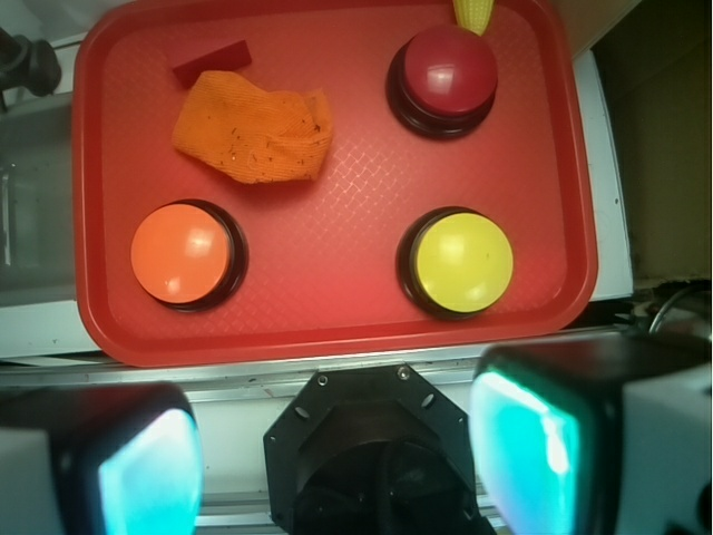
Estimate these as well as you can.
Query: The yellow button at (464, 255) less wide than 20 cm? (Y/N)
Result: Y.
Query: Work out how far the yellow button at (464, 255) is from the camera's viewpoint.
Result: Approximately 26.2 cm.
